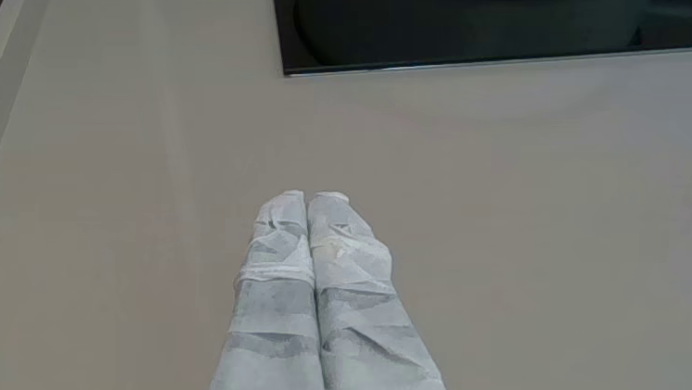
1. What distance is the spot at 447,353 from the camera at?
10.6 inches
2. At what distance from the camera does the spot at 209,34 appear?
17.0 inches
3. Please give distance of the spot at 447,353 from the spot at 276,184.
5.1 inches
4. How far is the spot at 209,34 away from the spot at 6,172?
6.8 inches
5. In this picture, how far from the camera is the spot at 6,172?
13.0 inches
